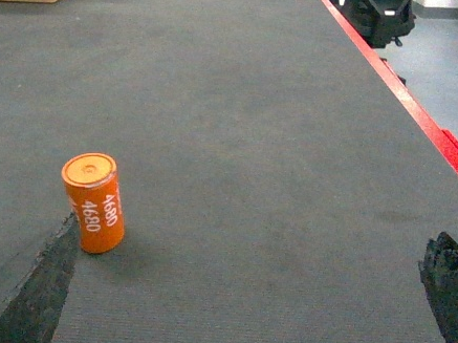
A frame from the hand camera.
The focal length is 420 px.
Q: Find the depth of the orange cap. Use cm. Number only.
A: 34.9
Q: Based on this wrist cam shot, is the orange cap left of where the TCP is now?
A: Yes.
